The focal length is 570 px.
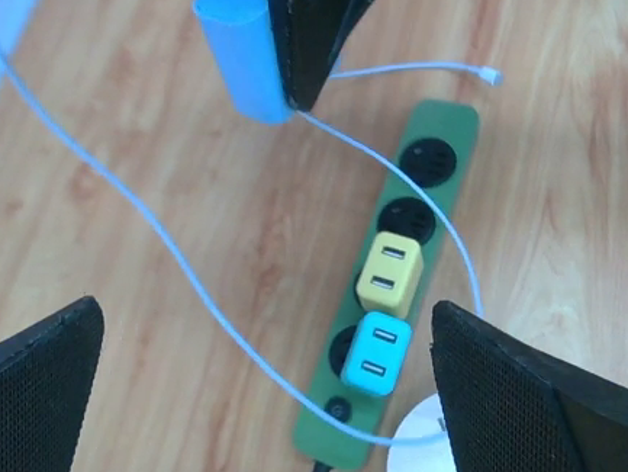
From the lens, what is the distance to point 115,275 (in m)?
0.437

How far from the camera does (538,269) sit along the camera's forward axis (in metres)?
0.370

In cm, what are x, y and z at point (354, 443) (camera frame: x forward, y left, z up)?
(32.9, -2.3, -12.0)

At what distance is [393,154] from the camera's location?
420 millimetres

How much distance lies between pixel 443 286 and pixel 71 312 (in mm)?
285

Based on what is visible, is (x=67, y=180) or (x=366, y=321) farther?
(x=67, y=180)

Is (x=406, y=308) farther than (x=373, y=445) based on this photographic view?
No

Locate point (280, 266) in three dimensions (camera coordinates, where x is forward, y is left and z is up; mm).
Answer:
(409, 25, -22)

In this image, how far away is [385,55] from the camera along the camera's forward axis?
0.452 metres

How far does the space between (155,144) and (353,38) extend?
18.5 centimetres

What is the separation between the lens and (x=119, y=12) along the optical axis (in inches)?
21.24

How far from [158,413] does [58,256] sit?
0.163 metres

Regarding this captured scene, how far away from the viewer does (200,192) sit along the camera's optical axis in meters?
0.446

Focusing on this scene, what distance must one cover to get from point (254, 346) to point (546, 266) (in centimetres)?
19.8

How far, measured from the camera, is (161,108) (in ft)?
1.593

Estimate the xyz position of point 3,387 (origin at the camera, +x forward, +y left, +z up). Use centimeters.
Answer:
(9.2, 5.3, -2.6)

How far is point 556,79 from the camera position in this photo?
41.3 cm

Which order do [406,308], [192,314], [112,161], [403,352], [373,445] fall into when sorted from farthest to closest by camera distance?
[112,161] > [192,314] > [373,445] > [406,308] > [403,352]

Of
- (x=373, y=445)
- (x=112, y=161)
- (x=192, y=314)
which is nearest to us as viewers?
(x=373, y=445)

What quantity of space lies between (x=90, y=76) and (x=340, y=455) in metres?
0.405

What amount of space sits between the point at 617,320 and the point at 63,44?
52.9 centimetres

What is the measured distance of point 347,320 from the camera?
356mm

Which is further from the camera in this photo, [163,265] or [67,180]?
[67,180]
